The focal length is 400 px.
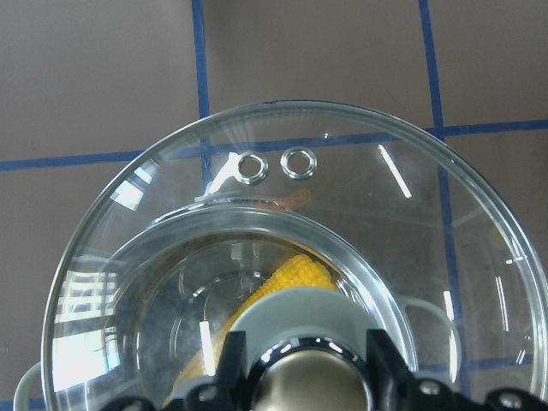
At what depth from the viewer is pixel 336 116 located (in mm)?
200

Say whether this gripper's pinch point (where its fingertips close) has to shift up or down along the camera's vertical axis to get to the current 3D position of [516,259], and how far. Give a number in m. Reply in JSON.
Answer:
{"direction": "up", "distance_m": 0.033}

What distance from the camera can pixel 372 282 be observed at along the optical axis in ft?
0.895

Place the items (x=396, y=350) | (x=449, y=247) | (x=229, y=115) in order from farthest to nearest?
(x=449, y=247) → (x=229, y=115) → (x=396, y=350)

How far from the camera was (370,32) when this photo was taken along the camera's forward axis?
0.421m

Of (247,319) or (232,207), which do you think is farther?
(232,207)

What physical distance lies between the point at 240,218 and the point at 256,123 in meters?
0.075

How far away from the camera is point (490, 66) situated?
419 mm

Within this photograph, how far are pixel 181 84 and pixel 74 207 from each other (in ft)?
0.548

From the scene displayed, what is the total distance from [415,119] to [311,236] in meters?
0.218

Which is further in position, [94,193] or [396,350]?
[94,193]

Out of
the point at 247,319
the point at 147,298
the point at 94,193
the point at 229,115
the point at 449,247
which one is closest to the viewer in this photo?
the point at 247,319

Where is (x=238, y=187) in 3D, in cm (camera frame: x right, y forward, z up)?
(-2.5, 24.7, 1.0)

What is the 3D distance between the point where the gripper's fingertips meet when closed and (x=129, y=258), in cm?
11.3

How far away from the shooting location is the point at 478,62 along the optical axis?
0.419 m

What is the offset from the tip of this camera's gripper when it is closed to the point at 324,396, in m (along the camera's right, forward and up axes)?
(0.004, -0.032, -0.002)

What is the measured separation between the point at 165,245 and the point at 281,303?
10.5cm

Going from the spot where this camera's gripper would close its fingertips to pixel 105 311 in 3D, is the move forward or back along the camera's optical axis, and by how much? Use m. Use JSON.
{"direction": "forward", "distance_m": 0.051}

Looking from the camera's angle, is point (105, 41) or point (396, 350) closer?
point (396, 350)

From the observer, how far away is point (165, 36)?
41.8 centimetres

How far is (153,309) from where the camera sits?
0.244m

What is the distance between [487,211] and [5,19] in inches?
19.54

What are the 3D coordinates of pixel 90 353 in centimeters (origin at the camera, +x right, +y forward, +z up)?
(-9.7, 20.2, -7.7)

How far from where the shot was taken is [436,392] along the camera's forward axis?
4.22 inches

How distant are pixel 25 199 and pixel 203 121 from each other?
30.5 centimetres

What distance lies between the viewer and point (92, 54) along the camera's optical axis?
0.416m

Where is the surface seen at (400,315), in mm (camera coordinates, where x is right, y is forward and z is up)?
(84, 273, -78)
